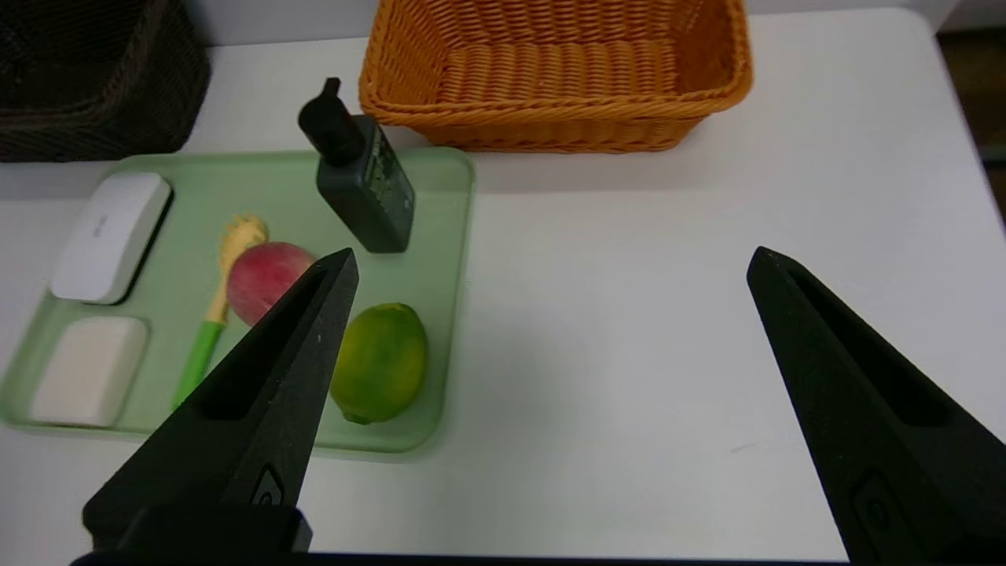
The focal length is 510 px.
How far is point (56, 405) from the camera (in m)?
0.369
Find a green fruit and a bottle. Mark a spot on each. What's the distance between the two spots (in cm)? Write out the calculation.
Green fruit: at (379, 374), depth ≈ 32.4 cm
Bottle: at (365, 187), depth ≈ 34.2 cm
Difference in the image plane ≈ 12.3 cm
Depth difference = 34.2 − 32.4 = 1.8 cm
Total distance = √(difference in the image plane² + depth difference²) = √(12.3² + 1.8²) = 12.4 cm
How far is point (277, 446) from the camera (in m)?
0.082
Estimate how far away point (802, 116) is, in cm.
44.3
